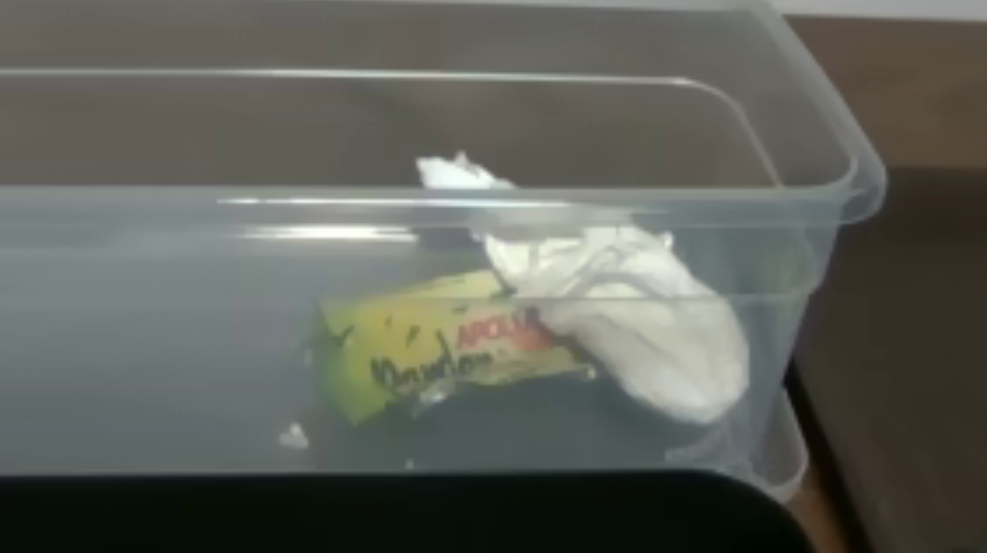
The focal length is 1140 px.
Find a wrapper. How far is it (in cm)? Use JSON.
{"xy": [425, 344], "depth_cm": 28.7}
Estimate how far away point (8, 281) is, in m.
0.268
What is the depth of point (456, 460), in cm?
30.8
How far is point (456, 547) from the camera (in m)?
0.270
